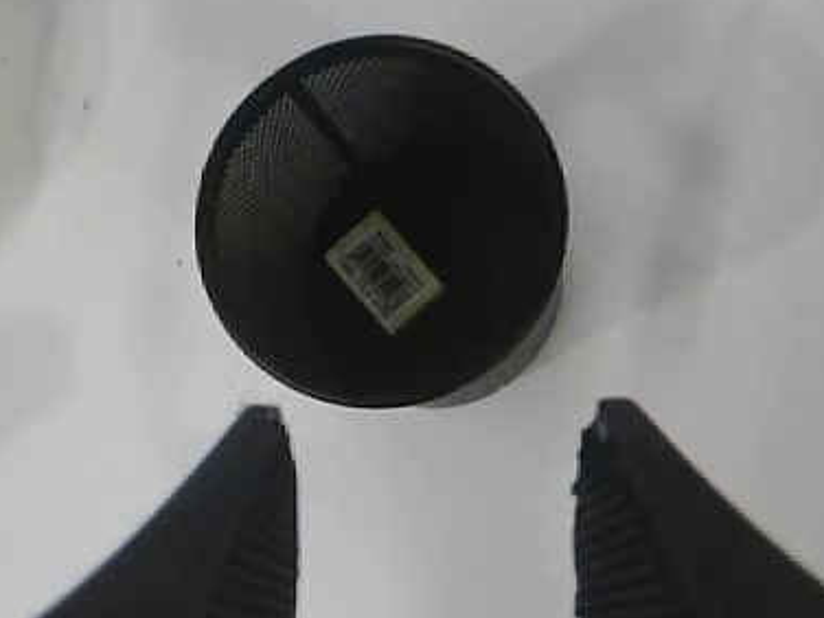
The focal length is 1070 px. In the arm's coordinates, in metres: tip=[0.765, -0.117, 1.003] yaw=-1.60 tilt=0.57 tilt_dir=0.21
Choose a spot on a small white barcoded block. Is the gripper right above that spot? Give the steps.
Small white barcoded block: at (386, 275)
Spot straight below the gripper: (516, 376)
Error right in the image ≈ -0.039 m
Error up in the image ≈ 0.031 m
Image right, in the arm's axes = (cos(yaw), sin(yaw)) = (cos(-1.60), sin(-1.60)) = (-0.029, -1.000)
Image up, in the arm's axes = (-sin(yaw), cos(yaw)) = (1.000, -0.029)
Move = error right × image right + error up × image up = -0.039 × (-0.029, -1.000) + 0.031 × (1.000, -0.029) = (0.032, 0.038) m
Target = tip + move = (0.765, -0.117) + (0.032, 0.038) = (0.797, -0.079) m
Distance to move = √(0.032² + 0.038²) = 0.050 m
Lined up (within 0.02 m)? 0.050 ≥ 0.02, so no
